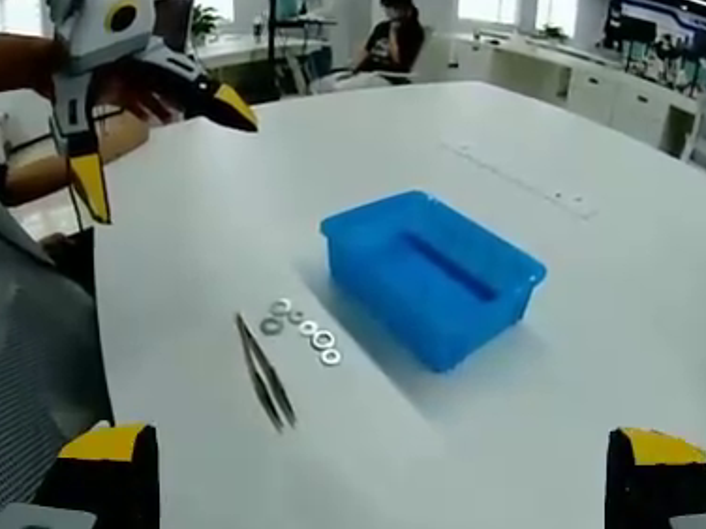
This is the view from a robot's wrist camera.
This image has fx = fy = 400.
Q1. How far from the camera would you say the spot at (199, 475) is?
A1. Estimated at 21.4 centimetres.

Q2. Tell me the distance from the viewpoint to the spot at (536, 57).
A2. About 256.6 centimetres from the camera.

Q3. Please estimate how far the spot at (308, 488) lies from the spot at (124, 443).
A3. approx 15.4 centimetres

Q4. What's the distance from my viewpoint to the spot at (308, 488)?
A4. Depth: 21.2 centimetres.

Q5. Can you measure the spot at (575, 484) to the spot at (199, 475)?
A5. Roughly 24.0 centimetres.

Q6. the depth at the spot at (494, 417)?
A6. That's 24.9 centimetres.

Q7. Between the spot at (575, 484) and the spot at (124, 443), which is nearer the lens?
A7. The spot at (124, 443) is closer.

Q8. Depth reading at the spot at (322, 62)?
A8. Maybe 249.0 centimetres.

